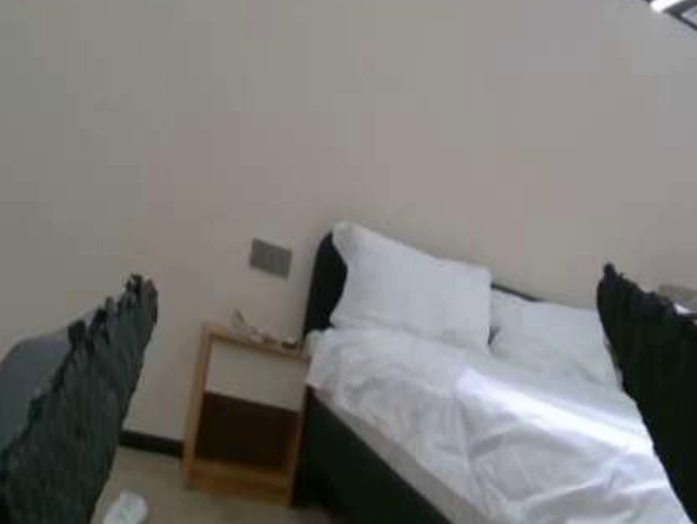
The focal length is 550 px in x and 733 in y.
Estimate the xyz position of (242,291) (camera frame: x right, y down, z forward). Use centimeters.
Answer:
(-44.6, 9.2, 228.2)

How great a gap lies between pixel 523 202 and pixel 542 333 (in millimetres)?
491

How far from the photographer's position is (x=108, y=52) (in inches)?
81.84

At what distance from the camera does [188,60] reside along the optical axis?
217.5 cm

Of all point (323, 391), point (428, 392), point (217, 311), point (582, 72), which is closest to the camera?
point (428, 392)

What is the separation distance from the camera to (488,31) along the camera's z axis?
8.381 ft

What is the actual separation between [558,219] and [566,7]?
0.75 meters

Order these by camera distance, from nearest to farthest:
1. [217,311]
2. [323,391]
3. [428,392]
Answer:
[428,392], [323,391], [217,311]

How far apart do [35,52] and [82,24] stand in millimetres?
184

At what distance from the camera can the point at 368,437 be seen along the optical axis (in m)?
1.48

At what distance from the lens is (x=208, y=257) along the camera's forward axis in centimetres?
223.2

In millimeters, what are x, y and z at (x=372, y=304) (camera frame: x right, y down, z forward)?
(93, 128, 2171)

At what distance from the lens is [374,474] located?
4.951ft

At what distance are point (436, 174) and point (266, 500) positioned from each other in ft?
4.29

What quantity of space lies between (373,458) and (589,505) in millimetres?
811

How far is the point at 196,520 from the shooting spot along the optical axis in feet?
5.55

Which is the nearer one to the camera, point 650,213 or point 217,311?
point 217,311

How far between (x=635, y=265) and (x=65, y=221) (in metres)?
2.74

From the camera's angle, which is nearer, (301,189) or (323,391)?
(323,391)

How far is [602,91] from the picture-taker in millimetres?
2768

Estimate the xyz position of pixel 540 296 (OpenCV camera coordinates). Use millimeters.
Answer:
(953, 131, 2736)

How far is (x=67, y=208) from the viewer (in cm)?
204.9
